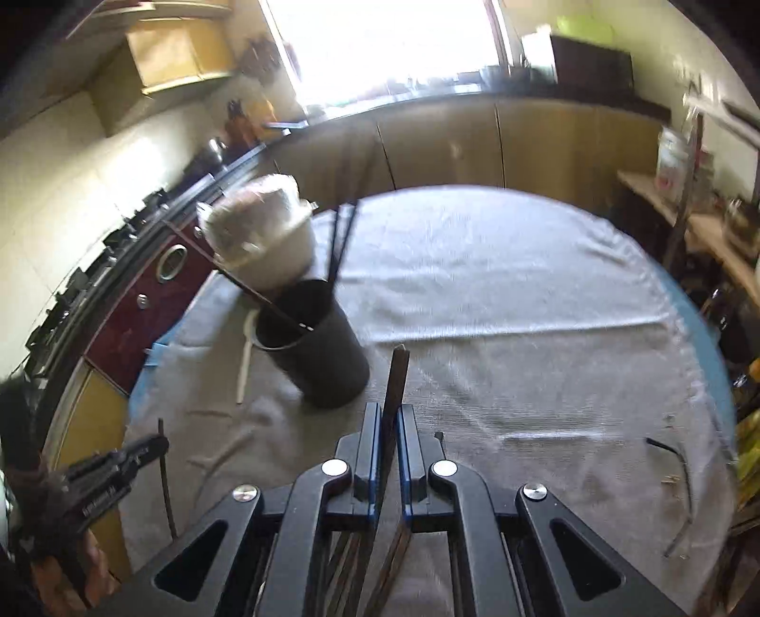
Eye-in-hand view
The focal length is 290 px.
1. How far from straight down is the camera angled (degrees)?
48
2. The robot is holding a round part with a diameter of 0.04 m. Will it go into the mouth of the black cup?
yes
